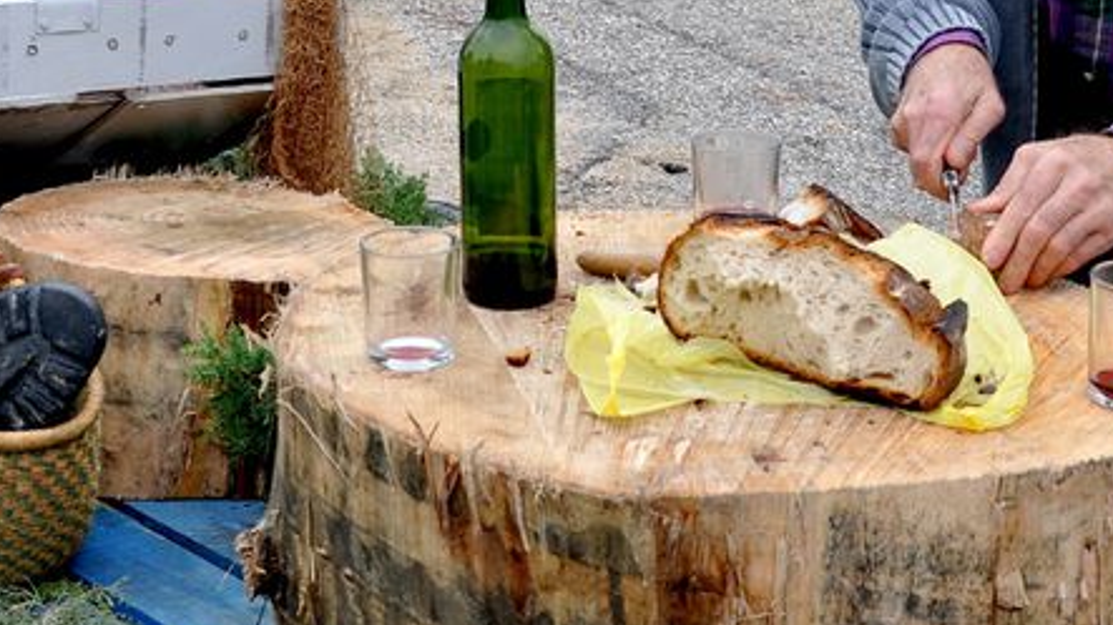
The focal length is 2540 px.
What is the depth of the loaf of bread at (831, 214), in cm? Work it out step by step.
Opposite edges: (782, 206), (884, 235)
Actual span ~ 10.2 cm
Span in the image = sqrt((884 - 782)**2 + (235 - 206)**2) = 106 px
Depth = focal length * actual span / span in the image = 2540 * 10.2 / 106 = 244.4 cm
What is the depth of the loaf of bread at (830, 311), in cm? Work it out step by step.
Opposite edges: (663, 253), (965, 356)
Actual span ~ 26.7 cm
Span in the image = sqrt((965 - 663)**2 + (356 - 253)**2) = 319 px
Depth = focal length * actual span / span in the image = 2540 * 26.7 / 319 = 212.6 cm
